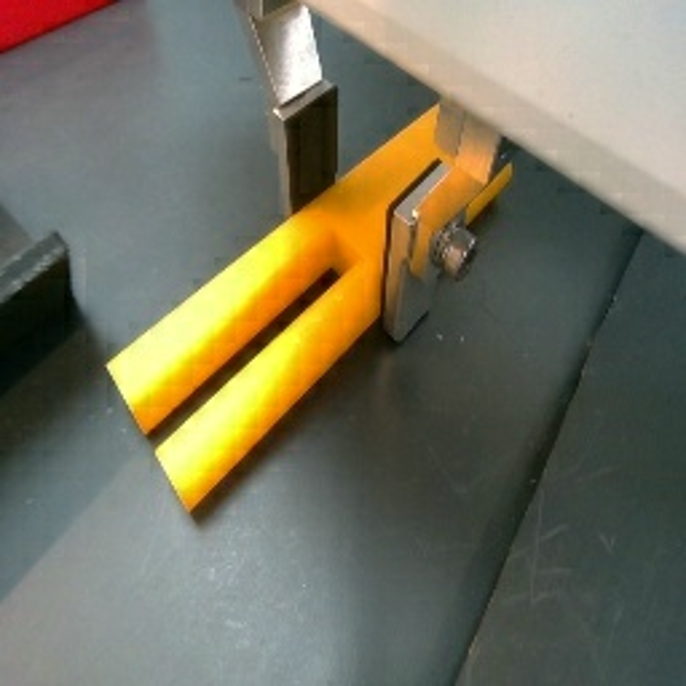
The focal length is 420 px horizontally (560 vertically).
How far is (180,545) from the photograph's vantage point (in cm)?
10.9

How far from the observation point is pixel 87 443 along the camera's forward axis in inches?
4.78

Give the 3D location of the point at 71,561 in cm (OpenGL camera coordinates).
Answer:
(-6.8, -4.2, -10.7)

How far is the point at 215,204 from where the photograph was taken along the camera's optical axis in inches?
6.68

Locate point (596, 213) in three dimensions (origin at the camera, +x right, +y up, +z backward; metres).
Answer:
(0.109, 0.041, -0.173)

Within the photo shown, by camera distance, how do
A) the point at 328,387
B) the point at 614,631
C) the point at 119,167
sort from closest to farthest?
the point at 614,631 < the point at 328,387 < the point at 119,167

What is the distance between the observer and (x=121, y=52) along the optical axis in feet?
0.734

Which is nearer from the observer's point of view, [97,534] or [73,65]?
[97,534]

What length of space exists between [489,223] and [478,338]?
4.6 centimetres

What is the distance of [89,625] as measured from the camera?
0.100 meters

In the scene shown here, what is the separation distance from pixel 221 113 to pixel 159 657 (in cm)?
17.2

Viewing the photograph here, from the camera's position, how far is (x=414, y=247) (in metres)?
0.115

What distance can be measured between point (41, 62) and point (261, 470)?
21.5cm

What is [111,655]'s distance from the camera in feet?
0.319

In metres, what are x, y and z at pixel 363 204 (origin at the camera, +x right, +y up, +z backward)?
(0.010, 0.038, -0.152)

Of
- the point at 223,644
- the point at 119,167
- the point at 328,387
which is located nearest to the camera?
the point at 223,644

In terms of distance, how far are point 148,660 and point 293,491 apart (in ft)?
0.147

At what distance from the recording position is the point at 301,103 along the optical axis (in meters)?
0.140

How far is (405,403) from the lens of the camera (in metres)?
0.130

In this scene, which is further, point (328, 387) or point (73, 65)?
point (73, 65)

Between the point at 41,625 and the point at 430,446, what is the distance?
4.15 inches

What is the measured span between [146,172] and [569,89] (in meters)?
0.166

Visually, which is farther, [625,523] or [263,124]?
[263,124]
